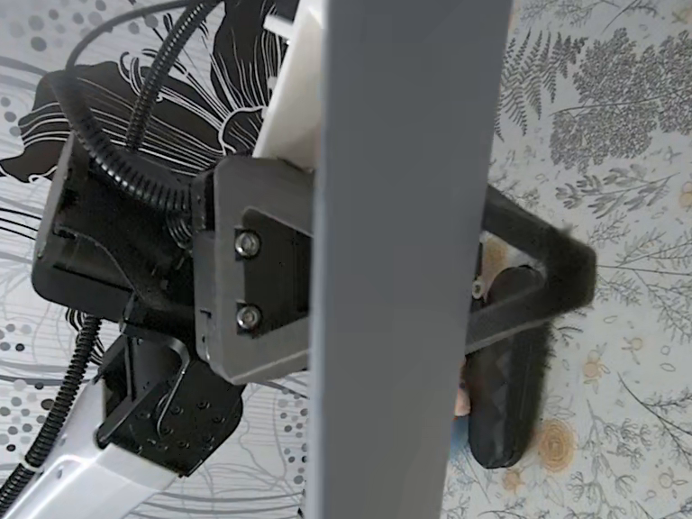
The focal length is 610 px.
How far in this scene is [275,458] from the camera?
85.9 cm

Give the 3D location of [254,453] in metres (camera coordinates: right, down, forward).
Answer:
(-0.134, 0.263, 0.843)

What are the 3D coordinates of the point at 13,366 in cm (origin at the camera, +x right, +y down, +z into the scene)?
(-40.1, 12.1, 68.9)

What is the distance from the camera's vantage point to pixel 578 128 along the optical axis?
545 millimetres

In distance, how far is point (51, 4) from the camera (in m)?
0.662

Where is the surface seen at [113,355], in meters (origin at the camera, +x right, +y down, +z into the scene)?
(-0.129, 0.050, 0.323)

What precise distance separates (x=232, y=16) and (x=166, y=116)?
137 millimetres

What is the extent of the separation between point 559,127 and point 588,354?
0.193 m

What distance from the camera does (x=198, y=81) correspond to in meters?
0.737

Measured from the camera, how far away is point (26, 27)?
65.4cm

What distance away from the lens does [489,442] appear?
0.512 m

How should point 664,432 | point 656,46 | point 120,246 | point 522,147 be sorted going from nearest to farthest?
point 120,246 → point 664,432 → point 656,46 → point 522,147

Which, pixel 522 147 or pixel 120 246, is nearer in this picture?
pixel 120 246

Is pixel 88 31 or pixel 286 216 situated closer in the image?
pixel 286 216

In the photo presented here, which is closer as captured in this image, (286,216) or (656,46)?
(286,216)

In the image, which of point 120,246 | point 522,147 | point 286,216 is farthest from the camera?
point 522,147

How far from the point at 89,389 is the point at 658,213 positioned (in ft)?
1.318

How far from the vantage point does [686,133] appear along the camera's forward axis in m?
0.453

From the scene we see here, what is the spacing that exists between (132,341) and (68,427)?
6.9cm

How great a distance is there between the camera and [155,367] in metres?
0.289

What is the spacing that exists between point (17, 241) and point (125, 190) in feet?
1.693

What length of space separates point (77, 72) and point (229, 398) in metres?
0.522

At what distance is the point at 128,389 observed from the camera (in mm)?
298
